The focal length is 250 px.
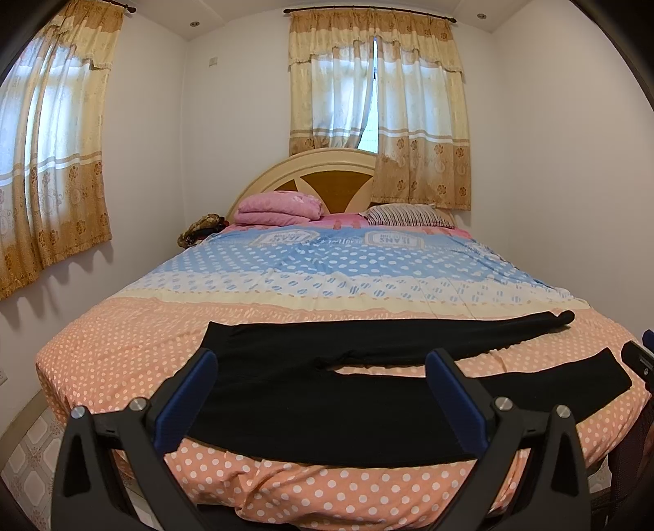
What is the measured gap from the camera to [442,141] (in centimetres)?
157.8

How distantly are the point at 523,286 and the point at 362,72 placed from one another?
191.6 cm

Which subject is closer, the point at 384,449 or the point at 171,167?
the point at 384,449

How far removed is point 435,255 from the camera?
94.5 centimetres

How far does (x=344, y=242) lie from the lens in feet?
3.705

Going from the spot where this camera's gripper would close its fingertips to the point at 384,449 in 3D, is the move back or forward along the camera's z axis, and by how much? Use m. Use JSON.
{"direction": "forward", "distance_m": 0.106}

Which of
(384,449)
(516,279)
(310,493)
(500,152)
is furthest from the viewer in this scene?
(500,152)

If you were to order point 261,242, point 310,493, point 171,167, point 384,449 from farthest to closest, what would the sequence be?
point 171,167 > point 261,242 > point 384,449 > point 310,493

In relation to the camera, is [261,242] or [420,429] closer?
[420,429]

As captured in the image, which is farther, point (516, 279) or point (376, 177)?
point (376, 177)

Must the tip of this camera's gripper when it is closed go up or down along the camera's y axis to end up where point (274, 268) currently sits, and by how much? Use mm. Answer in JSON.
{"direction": "up", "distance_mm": 72}

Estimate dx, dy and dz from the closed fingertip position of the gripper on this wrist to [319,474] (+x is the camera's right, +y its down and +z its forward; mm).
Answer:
(1, 185, 88)

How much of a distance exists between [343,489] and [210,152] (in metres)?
2.372

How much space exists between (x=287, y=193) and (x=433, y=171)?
3.732 feet

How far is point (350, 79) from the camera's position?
1.504 m

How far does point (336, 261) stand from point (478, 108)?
1.966 metres

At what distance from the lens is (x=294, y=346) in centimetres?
41.9

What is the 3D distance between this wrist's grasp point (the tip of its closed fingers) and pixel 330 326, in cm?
36.6

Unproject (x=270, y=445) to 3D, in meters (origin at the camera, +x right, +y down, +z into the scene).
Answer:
(-0.059, 0.199, 0.248)

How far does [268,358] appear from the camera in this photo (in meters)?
0.397

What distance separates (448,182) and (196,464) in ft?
6.985

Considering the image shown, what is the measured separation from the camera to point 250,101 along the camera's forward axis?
1670mm

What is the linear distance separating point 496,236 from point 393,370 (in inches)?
83.26

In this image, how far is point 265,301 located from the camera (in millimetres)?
616

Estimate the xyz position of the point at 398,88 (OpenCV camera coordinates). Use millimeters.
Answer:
(614, -1490, 1455)

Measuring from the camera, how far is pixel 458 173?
1.661 m

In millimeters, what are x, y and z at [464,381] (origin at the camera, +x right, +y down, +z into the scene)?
(55, 39, 77)
